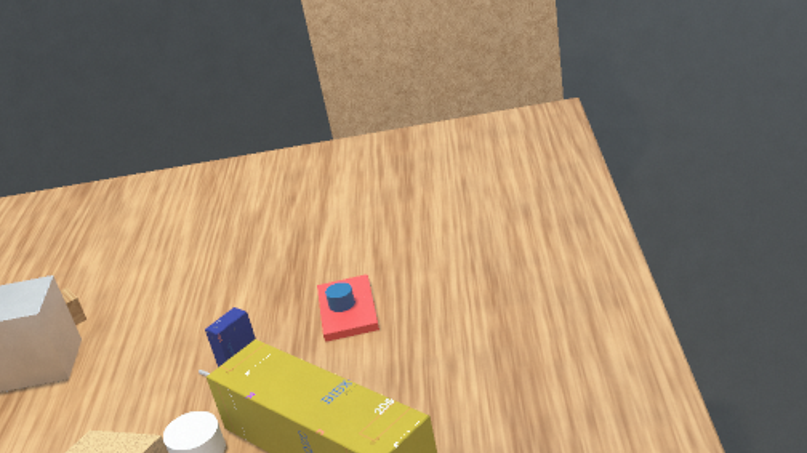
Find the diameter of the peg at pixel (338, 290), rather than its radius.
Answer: 1 inch
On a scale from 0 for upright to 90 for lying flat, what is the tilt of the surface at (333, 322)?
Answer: 89 degrees
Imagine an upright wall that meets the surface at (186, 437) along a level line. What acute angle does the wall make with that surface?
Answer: 90 degrees
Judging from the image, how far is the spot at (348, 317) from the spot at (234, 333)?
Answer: 4 inches
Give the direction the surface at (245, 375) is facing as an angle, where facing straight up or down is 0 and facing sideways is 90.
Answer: 0 degrees
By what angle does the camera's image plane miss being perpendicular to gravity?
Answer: 60 degrees
